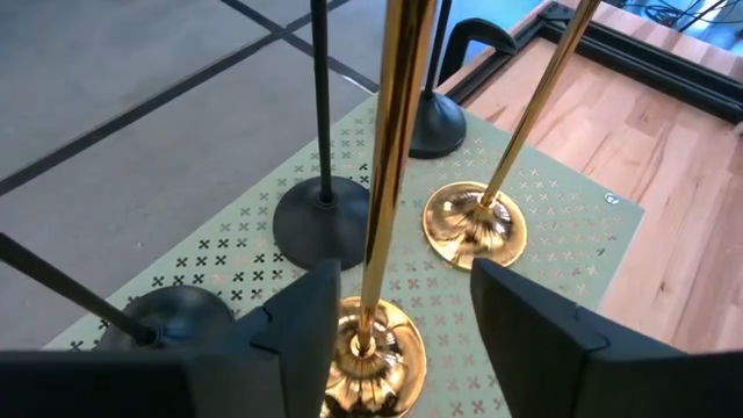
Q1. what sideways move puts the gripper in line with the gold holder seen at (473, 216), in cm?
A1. 5.2 to the right

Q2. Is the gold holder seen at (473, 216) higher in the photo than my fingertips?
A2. yes

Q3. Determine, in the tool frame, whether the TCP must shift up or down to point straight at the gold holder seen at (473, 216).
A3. down

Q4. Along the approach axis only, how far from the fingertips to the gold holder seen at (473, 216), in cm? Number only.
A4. 12.8

